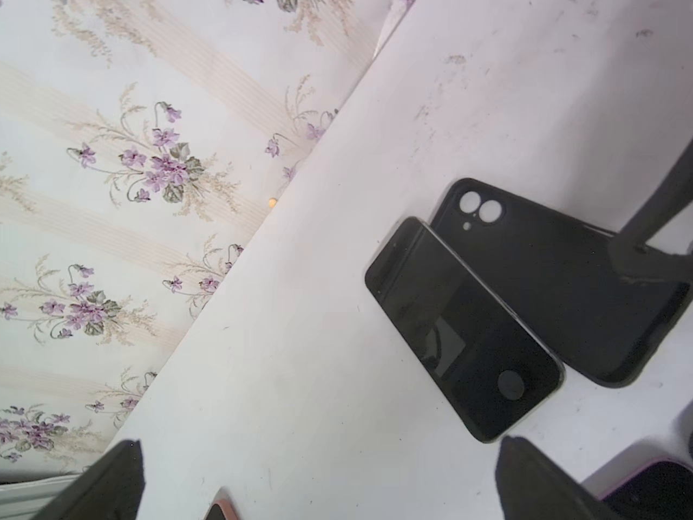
**Question:** If the glossy black rectangular phone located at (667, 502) slid straight toward the gripper, which way would it move across this image, right or left?
a) right b) left
**Answer:** b

**Question:** To tow the glossy black rectangular phone toward the nearer side edge of the picture, do you pull it right?
a) yes b) no
**Answer:** a

